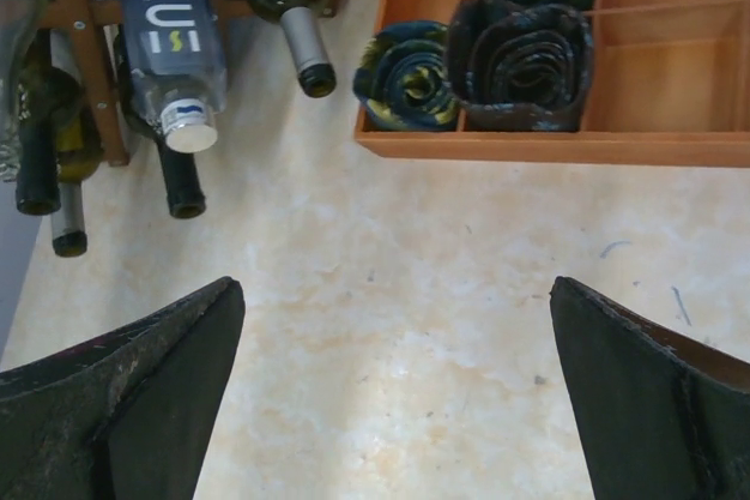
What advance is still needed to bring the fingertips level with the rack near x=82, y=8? 30.8cm
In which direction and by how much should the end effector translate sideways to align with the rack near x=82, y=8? left 25.5cm
